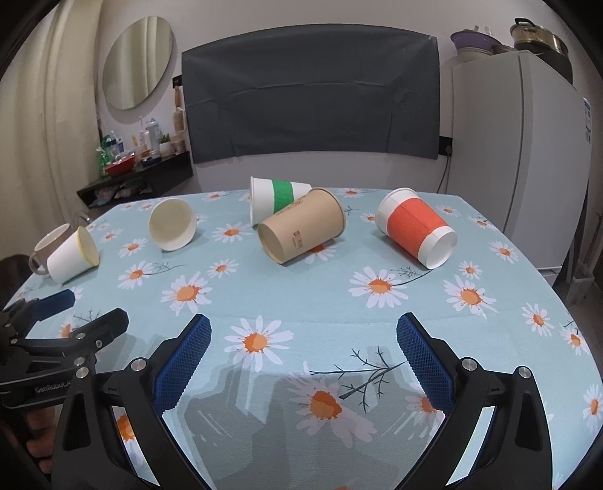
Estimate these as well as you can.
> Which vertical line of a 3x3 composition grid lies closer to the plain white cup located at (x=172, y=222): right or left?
left
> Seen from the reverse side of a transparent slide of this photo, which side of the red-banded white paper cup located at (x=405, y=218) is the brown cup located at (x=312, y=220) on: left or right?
right
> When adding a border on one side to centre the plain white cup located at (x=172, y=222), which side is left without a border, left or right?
right
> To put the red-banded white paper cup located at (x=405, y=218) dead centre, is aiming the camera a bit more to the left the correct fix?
no
